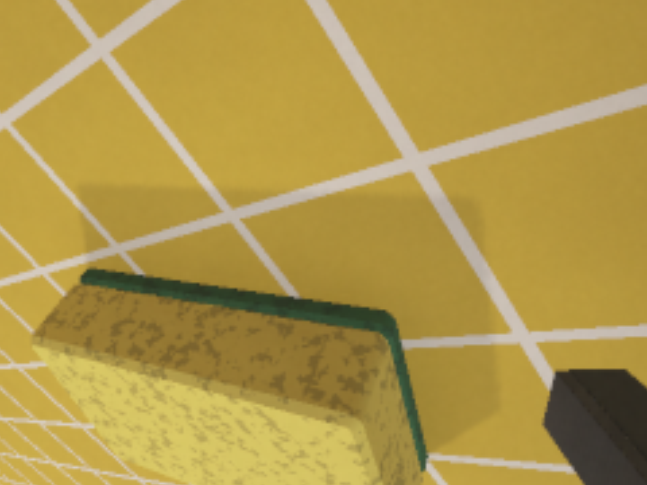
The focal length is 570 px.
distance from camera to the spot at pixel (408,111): 103 millimeters
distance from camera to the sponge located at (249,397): 133 millimeters
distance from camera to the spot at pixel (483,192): 111 millimeters
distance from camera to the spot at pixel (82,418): 293 millimeters
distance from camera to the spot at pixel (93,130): 134 millimeters
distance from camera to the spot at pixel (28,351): 257 millimeters
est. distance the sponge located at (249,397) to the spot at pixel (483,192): 68 millimeters
